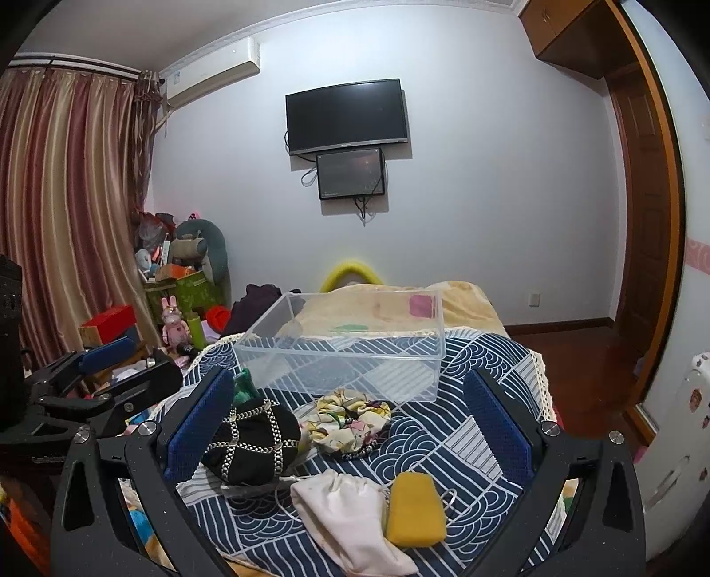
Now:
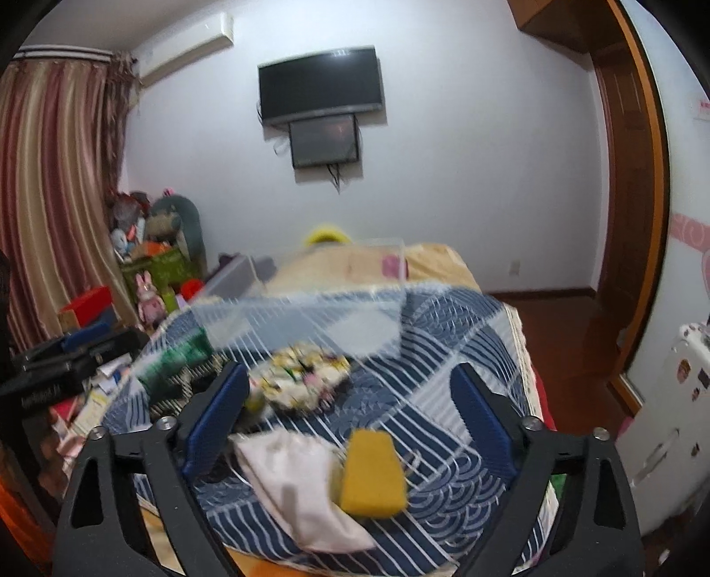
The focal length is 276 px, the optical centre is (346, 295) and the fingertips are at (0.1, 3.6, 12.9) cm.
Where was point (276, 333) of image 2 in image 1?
[317, 377]
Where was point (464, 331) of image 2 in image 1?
[494, 378]
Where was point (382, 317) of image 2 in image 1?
[419, 364]
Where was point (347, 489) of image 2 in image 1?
[393, 523]
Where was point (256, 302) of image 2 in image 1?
[296, 346]
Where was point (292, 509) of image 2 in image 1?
[348, 542]
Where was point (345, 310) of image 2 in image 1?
[384, 357]
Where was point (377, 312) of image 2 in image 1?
[414, 360]
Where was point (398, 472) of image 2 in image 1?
[439, 508]
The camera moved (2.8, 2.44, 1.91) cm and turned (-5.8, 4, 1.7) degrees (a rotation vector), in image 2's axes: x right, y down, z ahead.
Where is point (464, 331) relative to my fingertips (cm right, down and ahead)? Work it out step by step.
Same point in image 1: (494, 378)
Lens distortion: too large to triangulate
Depth ≈ 28.8 cm
Right of the camera ≈ 13.3 cm
Down from the camera ≈ 4.0 cm
From the fingertips = (right, down, depth) - fingertips = (13.3, 4.0, 28.8) - (0.1, 3.6, 12.9) = (13.2, 0.4, 15.9) cm
Between the fingers? no
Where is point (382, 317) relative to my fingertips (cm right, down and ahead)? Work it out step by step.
Same point in image 1: (419, 364)
Lens distortion: too large to triangulate
Depth ≈ 25.9 cm
Right of the camera = (x - centre x) · depth / focal length = (382 - 346) · 25.9 / 276 = 3.4 cm
Down from the camera = (y - centre y) · depth / focal length = (317 - 295) · 25.9 / 276 = 2.1 cm
From the fingertips = (right, down, depth) - fingertips = (3.4, 2.1, 25.9) - (0.1, 3.6, 12.9) = (3.3, -1.5, 13.0) cm
Between the fingers? no
